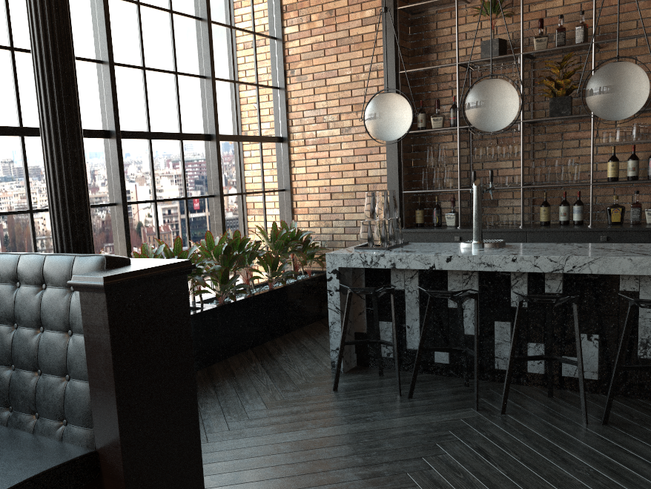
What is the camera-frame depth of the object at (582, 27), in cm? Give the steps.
Edges: (581, 5), (581, 43)
Physical size across the view ≈ 31.9 cm
Size in pixels = 43 - 5 = 38 px
Focal length ≈ 660 px
Depth = focal length * physical size / size in pixels = 660 * 31.9 / 38 = 554.1 cm
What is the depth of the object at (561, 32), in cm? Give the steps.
Edges: (560, 14), (560, 46)
Physical size across the view ≈ 28.0 cm
Size in pixels = 46 - 14 = 32 px
Depth = focal length * physical size / size in pixels = 660 * 28.0 / 32 = 577.5 cm
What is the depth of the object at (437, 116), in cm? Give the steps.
Edges: (436, 99), (441, 128)
Physical size across the view ≈ 27.7 cm
Size in pixels = sqrt((441 - 436)^2 + (128 - 99)^2) = 29 px
Depth = focal length * physical size / size in pixels = 660 * 27.7 / 29 = 630.4 cm
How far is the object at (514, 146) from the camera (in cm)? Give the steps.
Edges: (515, 131), (513, 157)
Physical size across the view ≈ 23.4 cm
Size in pixels = sqrt((515 - 513)^2 + (157 - 131)^2) = 26 px
Depth = focal length * physical size / size in pixels = 660 * 23.4 / 26 = 594.0 cm
